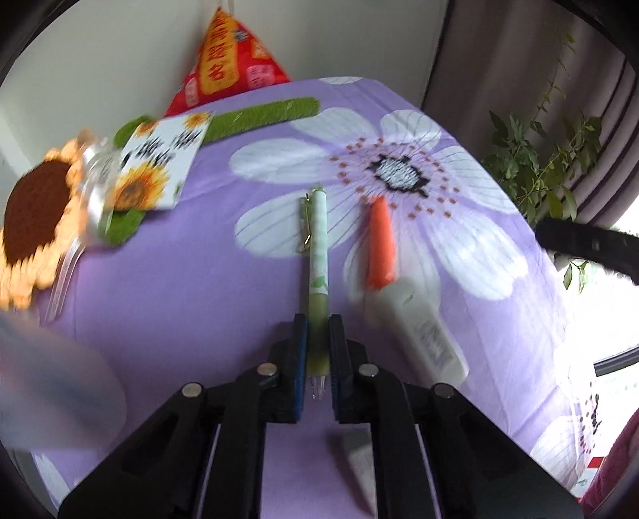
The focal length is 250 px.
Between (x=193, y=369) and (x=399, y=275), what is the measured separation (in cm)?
13.4

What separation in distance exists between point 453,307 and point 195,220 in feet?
0.607

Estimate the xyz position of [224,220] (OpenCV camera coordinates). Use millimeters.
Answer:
(-67, -28, 161)

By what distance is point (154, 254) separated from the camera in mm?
146

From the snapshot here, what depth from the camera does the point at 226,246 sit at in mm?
151

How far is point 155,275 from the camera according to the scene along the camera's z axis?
0.456 feet

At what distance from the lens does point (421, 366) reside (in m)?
0.108

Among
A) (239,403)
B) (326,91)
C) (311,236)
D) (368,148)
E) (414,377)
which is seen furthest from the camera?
(326,91)

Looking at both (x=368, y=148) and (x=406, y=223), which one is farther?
(x=368, y=148)

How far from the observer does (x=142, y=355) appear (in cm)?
11.4

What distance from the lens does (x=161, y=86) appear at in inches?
12.16

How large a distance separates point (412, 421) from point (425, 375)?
62 mm

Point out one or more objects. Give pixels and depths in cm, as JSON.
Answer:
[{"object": "orange-and-white correction-tape dispenser", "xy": [399, 287], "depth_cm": 12.2}, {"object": "green-and-white pen", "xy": [318, 255], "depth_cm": 14.3}, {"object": "purple flowered cloth", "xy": [200, 279], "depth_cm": 14.0}]

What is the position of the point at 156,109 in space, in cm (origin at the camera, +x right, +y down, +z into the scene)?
(-33.6, -30.9, 34.3)

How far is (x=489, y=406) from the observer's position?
0.104 meters

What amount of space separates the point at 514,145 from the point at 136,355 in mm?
565

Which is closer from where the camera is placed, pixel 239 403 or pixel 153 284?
pixel 239 403

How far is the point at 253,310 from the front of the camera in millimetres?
133
